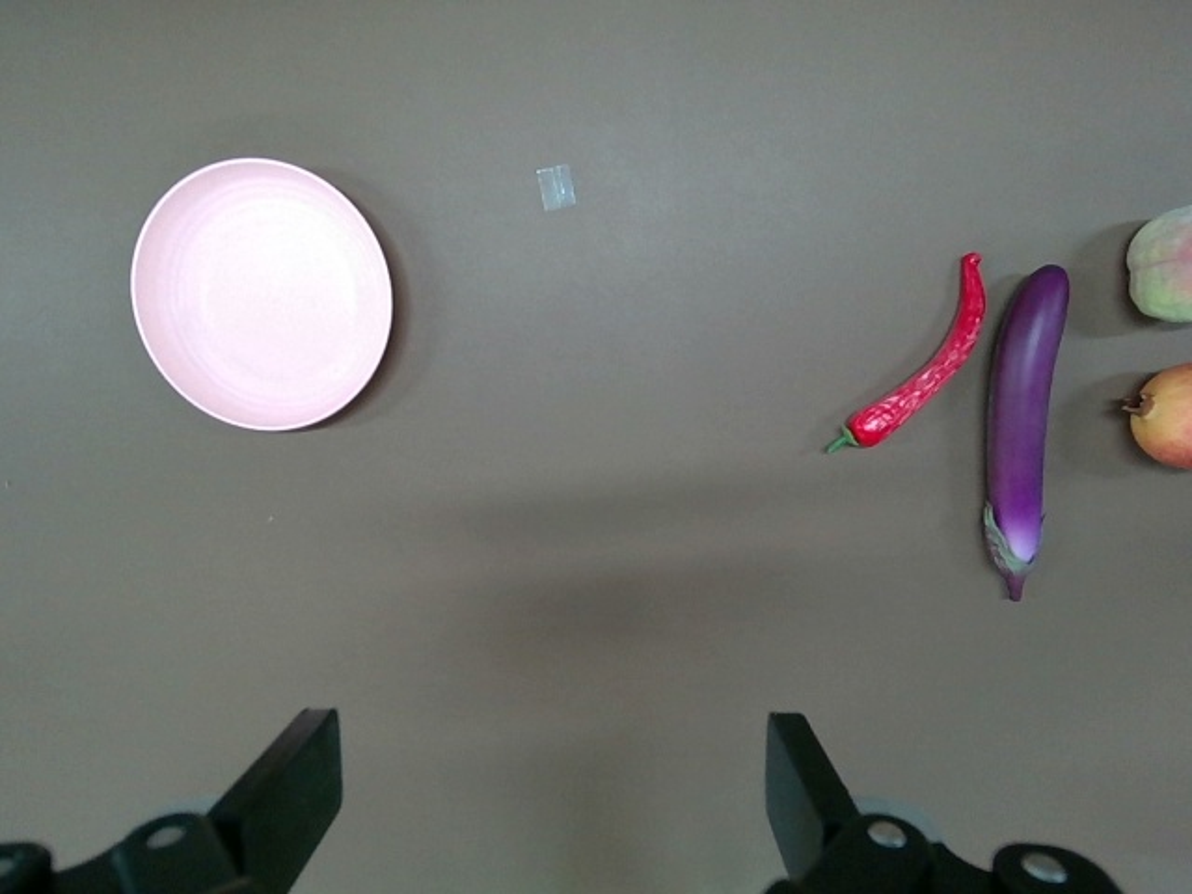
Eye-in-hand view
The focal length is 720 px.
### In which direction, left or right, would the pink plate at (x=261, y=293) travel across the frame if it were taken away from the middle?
left

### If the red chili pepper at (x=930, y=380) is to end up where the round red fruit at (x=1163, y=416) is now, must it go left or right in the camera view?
right

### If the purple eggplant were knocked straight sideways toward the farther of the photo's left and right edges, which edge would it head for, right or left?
left

